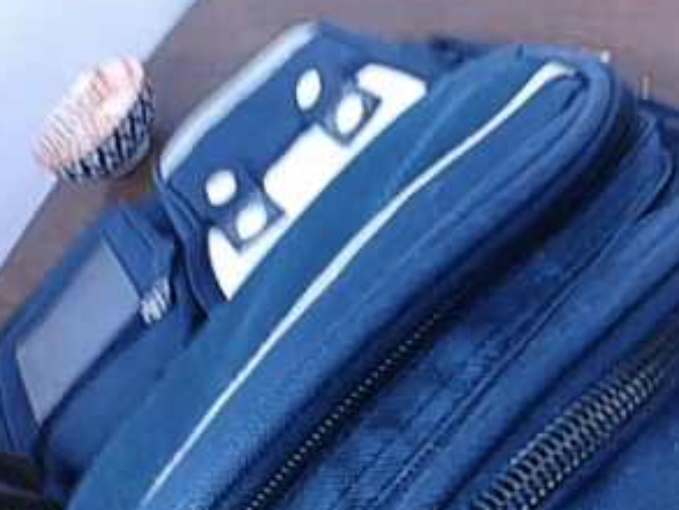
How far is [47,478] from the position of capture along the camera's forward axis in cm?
32.2

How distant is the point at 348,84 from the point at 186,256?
0.359ft

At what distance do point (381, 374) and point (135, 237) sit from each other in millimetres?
280

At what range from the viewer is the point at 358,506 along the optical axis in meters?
0.12

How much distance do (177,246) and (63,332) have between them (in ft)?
0.25

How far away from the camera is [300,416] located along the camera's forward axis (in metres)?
0.13

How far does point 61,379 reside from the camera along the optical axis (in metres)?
0.36

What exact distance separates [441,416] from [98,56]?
2.445ft

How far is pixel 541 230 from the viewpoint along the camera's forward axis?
13.0 centimetres

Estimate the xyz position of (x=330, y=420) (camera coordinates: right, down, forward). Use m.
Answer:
(-0.002, 0.027, 0.127)

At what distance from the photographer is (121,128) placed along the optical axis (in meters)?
0.59

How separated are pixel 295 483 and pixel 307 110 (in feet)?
0.87

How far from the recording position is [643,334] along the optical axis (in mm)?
121

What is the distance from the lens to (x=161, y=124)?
2.149 feet

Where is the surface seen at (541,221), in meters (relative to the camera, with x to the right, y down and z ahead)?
(0.034, -0.006, 0.130)

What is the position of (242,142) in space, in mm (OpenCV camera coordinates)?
(-47, -54, 376)

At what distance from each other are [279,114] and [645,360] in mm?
282

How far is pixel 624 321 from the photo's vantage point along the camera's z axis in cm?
12.1
